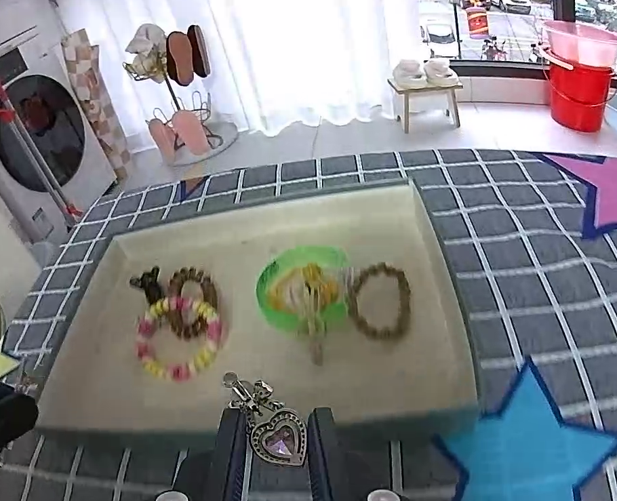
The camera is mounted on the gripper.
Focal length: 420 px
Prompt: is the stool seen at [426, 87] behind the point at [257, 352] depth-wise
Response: Yes.

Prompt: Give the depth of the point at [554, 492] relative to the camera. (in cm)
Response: 16.9 cm.

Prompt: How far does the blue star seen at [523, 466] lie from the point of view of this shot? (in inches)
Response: 7.3 in.

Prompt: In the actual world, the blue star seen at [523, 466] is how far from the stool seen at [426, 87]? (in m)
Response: 1.594 m.

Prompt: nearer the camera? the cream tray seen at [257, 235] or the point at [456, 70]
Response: The cream tray seen at [257, 235].

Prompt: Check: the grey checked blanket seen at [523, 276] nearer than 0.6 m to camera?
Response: Yes.

